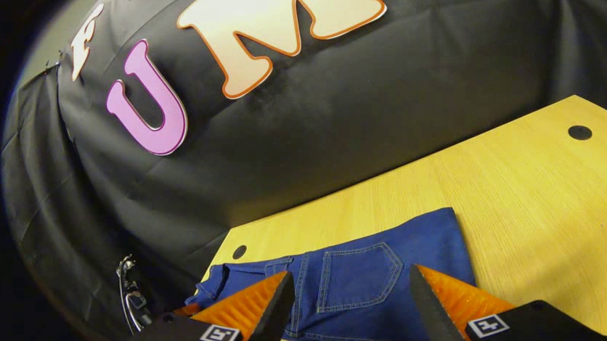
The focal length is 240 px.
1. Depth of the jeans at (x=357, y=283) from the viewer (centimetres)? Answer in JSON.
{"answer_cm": 26.8}
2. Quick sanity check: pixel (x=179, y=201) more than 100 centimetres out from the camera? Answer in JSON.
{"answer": false}
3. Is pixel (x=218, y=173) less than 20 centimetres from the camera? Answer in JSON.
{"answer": false}
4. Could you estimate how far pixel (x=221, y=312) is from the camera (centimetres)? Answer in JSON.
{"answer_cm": 9.3}
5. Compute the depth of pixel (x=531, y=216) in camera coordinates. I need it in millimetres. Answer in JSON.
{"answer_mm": 180}
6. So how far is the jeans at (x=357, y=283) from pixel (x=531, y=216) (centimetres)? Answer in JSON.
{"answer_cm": 25.5}
